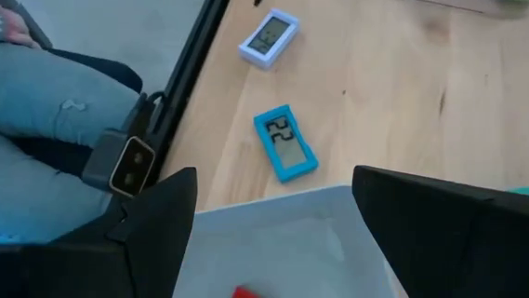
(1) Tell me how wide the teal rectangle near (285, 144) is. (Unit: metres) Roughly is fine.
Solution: 0.03
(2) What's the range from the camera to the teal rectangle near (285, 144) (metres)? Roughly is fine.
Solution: 0.26
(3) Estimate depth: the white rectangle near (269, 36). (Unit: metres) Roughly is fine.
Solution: 0.31
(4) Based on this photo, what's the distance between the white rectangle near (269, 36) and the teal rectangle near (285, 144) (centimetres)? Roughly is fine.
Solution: 12
